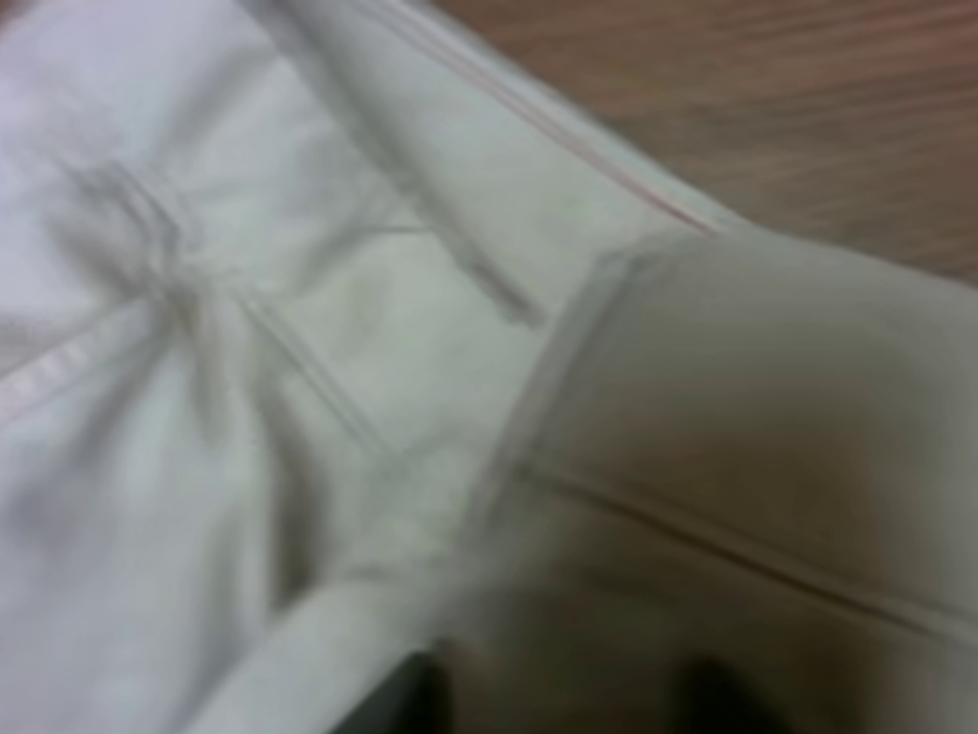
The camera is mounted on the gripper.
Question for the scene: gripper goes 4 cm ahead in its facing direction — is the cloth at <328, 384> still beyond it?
yes
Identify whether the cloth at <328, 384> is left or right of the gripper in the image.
Left, that's it.
